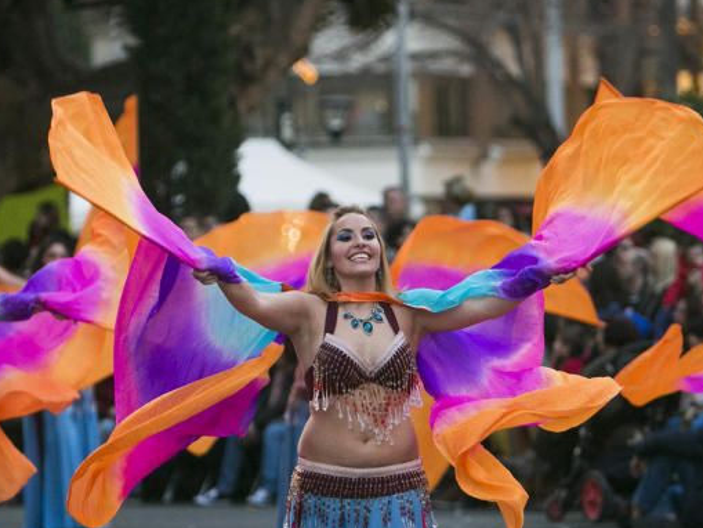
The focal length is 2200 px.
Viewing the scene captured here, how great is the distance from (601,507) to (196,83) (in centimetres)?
602

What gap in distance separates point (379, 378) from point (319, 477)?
410mm

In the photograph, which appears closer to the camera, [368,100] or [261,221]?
[261,221]

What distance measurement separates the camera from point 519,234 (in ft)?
32.9

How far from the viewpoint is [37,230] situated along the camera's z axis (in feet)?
61.0

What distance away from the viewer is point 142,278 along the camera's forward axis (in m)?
8.45

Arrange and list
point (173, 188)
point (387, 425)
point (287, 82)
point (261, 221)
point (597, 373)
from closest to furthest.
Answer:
1. point (387, 425)
2. point (261, 221)
3. point (597, 373)
4. point (173, 188)
5. point (287, 82)

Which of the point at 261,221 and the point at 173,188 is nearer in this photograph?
the point at 261,221

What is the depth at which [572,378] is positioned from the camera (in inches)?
318

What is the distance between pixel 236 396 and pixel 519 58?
31605 mm

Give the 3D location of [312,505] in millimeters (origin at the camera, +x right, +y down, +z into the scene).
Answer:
(-136, 846, 7692)

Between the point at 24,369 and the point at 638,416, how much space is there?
21.4 ft

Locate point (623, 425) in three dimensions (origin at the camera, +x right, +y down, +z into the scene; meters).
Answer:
(1.94, 1.15, 15.68)

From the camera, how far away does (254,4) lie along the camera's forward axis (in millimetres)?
20438

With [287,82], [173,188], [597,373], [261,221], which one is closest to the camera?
[261,221]

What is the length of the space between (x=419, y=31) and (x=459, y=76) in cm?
289

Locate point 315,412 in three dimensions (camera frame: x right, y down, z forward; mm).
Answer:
(-128, 528, 7804)

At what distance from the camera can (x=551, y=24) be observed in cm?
4023

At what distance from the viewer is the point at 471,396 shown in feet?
27.0

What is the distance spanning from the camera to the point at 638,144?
8021 millimetres

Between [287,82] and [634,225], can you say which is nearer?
[634,225]

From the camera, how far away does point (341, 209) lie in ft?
25.9

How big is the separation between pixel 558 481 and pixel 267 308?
903 cm
